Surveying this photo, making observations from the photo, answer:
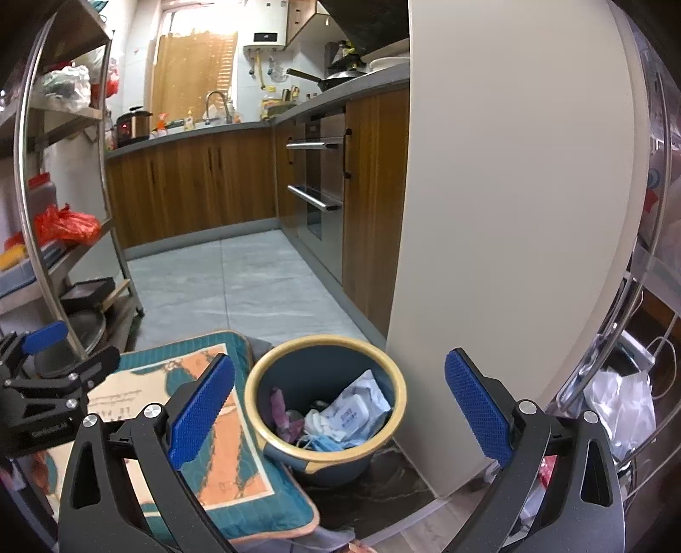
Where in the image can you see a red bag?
(66, 226)

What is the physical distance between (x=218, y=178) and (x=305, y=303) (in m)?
1.115

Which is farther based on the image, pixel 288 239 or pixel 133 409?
pixel 288 239

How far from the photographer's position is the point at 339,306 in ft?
3.459

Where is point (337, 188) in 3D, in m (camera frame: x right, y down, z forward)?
(-0.015, -0.306, 0.830)

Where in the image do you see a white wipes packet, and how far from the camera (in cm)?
[358,411], 45.4 cm

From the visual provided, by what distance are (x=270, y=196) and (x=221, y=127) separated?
61.2 cm

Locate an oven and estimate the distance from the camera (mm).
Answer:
(317, 192), 996 mm

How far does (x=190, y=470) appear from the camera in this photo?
262 mm

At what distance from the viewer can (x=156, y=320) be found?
92.2 cm

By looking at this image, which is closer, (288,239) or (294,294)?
(294,294)

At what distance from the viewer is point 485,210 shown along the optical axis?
251 millimetres

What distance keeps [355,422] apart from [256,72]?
2.502 metres

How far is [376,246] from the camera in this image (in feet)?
2.265

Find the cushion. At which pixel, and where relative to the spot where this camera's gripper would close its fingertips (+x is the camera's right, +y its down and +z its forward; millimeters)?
(221, 468), offset (-175, 233, 148)

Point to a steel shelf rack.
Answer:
(55,255)

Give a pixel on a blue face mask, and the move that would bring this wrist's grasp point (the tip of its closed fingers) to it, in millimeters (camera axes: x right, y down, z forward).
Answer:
(326, 443), offset (-31, 267, 293)

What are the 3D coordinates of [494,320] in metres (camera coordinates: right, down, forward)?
(0.179, 0.046, 0.270)

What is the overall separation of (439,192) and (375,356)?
301 millimetres

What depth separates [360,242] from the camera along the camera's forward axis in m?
0.766

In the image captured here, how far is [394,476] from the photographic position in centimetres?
46.1

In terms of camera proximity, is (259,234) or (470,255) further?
(259,234)

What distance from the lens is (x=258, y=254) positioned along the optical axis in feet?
4.882
